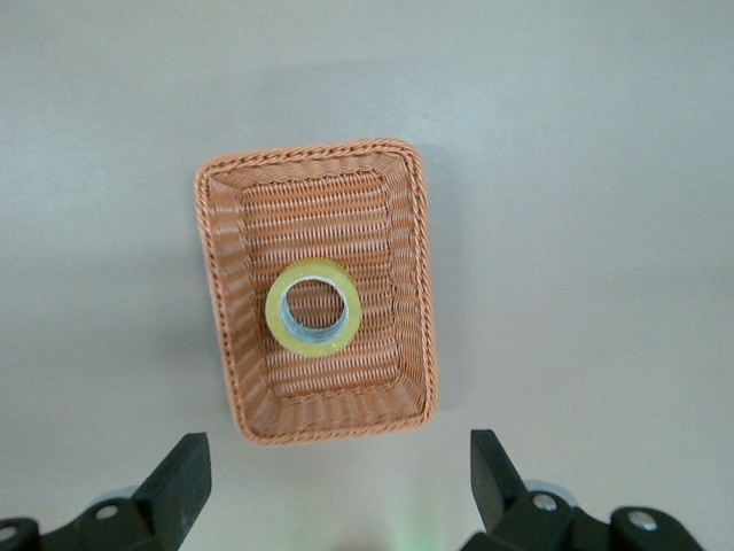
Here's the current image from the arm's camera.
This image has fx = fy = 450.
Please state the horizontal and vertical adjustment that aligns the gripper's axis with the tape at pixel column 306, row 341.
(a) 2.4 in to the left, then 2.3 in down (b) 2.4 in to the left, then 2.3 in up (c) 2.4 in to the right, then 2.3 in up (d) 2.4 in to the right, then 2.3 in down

(a)

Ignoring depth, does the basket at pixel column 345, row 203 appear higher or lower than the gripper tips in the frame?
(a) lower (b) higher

(b)

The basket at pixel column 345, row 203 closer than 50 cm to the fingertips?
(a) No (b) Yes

(b)

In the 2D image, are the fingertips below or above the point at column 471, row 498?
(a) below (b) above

(b)

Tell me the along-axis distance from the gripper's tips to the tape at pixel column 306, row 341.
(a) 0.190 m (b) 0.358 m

(b)

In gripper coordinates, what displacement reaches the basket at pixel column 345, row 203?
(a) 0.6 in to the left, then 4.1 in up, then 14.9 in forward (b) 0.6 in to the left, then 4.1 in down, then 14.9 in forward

(a)

